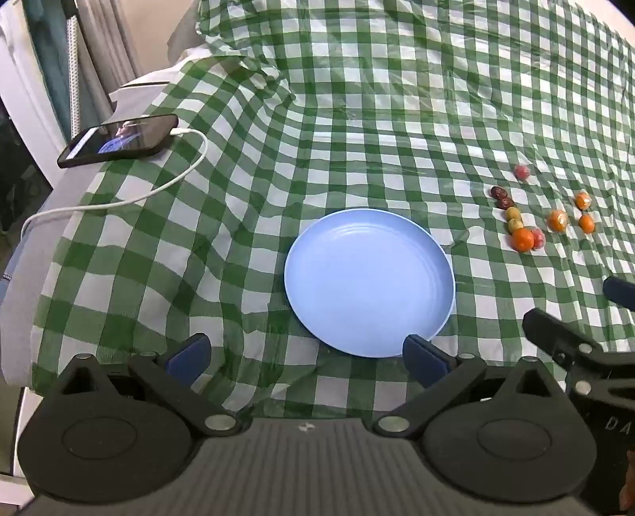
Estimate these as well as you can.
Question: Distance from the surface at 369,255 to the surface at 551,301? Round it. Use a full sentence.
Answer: The Euclidean distance from the surface at 551,301 to the surface at 369,255 measures 11 inches.

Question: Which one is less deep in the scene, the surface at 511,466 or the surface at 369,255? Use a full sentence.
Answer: Comparing the surface at 511,466 with the surface at 369,255, the nearer to the camera is the surface at 511,466.

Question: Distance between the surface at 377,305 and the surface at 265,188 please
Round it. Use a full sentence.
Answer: The segment joining the surface at 377,305 and the surface at 265,188 has a length of 9 inches.

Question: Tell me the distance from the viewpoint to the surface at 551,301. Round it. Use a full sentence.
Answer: Along the camera's viewing axis, the surface at 551,301 is 12 inches out.

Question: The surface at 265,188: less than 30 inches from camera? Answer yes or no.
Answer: yes

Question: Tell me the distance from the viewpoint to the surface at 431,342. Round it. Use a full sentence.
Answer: By my estimate, the surface at 431,342 is 12 inches from the camera.

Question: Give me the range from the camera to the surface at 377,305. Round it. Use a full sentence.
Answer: From the viewpoint of this photo, the surface at 377,305 is 13 inches away.

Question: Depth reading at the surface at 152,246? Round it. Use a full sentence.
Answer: The z-distance from the camera to the surface at 152,246 is 9 inches.

